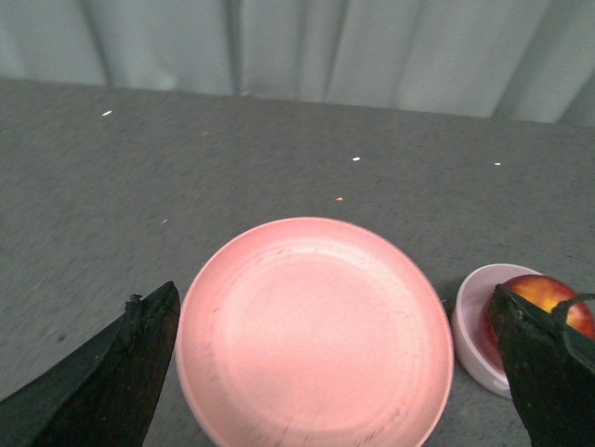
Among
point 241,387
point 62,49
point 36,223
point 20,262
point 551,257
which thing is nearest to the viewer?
point 241,387

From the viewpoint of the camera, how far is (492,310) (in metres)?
0.100

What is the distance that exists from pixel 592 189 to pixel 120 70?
27.31 inches

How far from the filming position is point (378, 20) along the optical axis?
46.7 centimetres

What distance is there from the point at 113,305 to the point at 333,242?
0.214m

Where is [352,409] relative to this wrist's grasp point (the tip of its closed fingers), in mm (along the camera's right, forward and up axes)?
(34, 189, -123)

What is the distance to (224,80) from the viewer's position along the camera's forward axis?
546mm

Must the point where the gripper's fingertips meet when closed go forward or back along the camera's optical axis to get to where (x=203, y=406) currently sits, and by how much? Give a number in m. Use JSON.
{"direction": "forward", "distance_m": 0.166}

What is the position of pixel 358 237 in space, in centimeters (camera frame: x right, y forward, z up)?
(6.2, 37.7, -0.9)

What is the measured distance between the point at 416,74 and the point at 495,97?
13.7cm

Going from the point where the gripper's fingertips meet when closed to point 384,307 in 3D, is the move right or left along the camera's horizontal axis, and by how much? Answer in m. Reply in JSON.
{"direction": "right", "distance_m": 0.072}

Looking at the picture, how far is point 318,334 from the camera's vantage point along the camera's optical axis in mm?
326

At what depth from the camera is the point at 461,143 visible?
1.792 feet

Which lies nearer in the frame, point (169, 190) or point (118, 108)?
point (169, 190)

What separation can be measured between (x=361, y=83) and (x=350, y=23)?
0.297 feet

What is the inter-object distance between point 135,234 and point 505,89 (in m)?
0.573

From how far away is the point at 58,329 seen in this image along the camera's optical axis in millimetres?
313

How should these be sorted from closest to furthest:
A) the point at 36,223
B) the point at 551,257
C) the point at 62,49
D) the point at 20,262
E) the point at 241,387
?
the point at 241,387 < the point at 20,262 < the point at 36,223 < the point at 551,257 < the point at 62,49

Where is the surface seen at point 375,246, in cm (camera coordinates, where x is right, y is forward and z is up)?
(7.8, 37.3, -1.7)

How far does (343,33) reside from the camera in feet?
1.575

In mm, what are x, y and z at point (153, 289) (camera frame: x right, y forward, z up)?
(-134, 346, -56)

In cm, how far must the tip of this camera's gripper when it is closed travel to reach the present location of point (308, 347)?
23.1

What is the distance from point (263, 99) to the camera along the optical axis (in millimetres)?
567

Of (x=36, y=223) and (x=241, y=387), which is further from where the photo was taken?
(x=36, y=223)

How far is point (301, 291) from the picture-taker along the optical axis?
35.0cm

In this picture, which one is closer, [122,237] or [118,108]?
[122,237]

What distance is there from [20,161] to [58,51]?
7.30 inches
